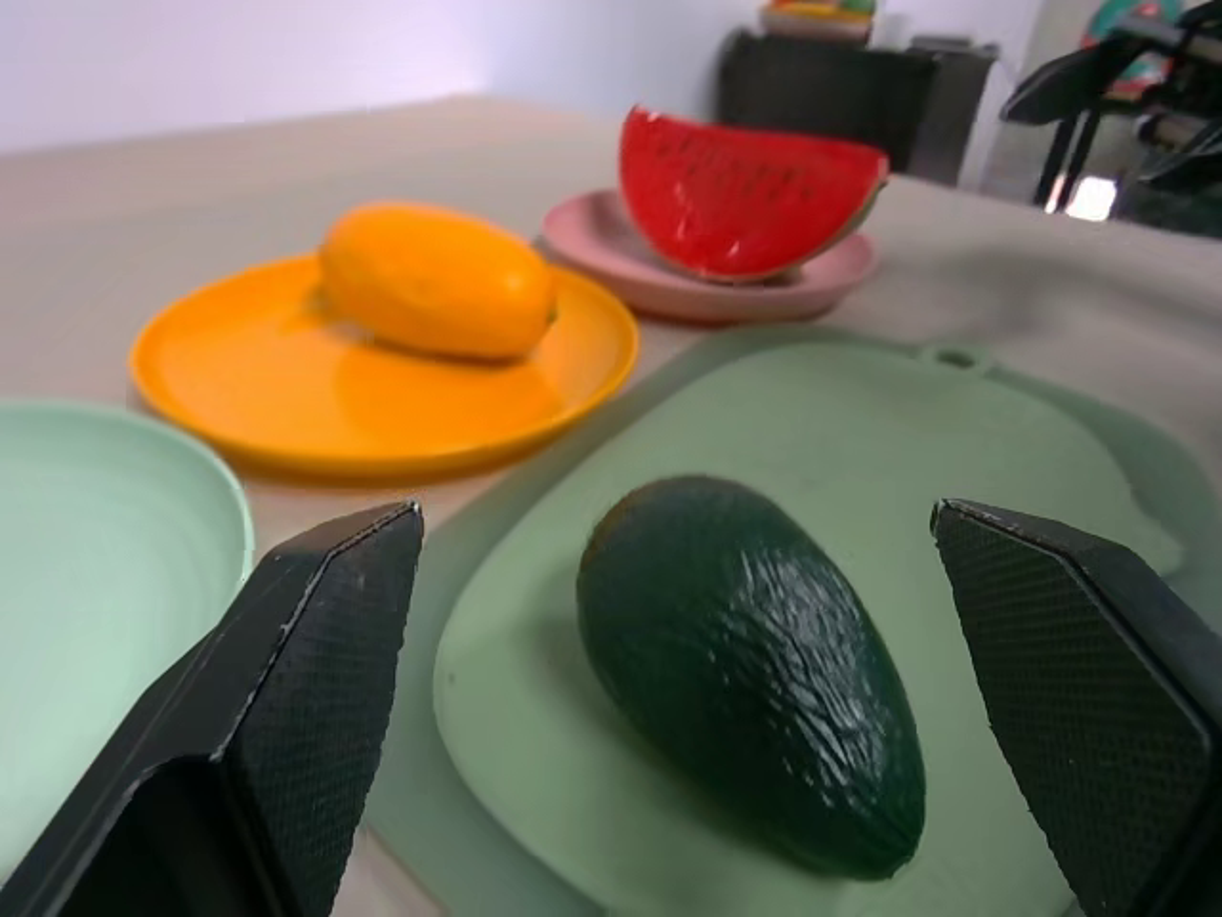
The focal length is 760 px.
How long is the avocado? Roughly 84 mm.
Let me know the length of the yellow mango. I make the yellow mango about 101 mm.
Not the length, the width: how wide is the avocado? I'd put it at 48 mm.
What's the depth of the yellow mango in this frame? It's about 305 mm away.
what is distance between the avocado at <736, 648> and the yellow mango at <430, 277> 222 mm or so.
Is the breadth of the yellow mango smaller than 24 mm? No
From where this photo was taken, how far away is the avocado? 137 mm from the camera.
